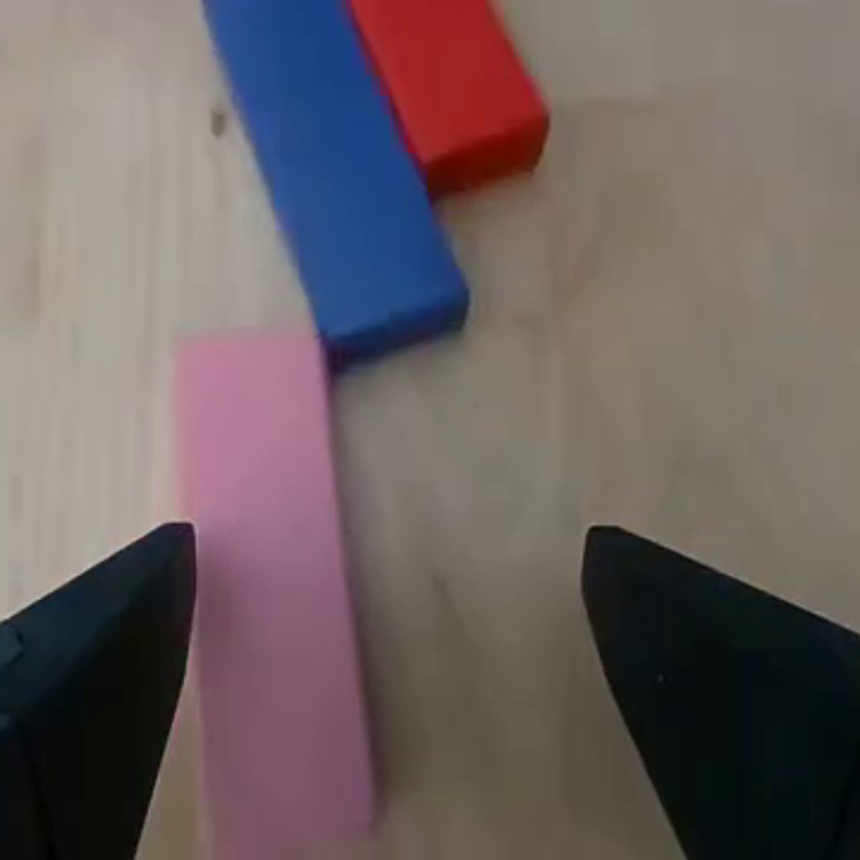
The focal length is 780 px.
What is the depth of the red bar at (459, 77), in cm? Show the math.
Actual span: about 2.3 cm
Edges: (394, 106), (514, 53)
Apparent span = sqrt((514 - 394)^2 + (106 - 53)^2) = 131 px
Distance from the camera = focal length * actual span / apparent span = 780 * 2.3 / 131 = 13.7 cm
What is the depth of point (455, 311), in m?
0.128
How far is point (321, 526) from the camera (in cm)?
11.8
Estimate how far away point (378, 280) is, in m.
0.128
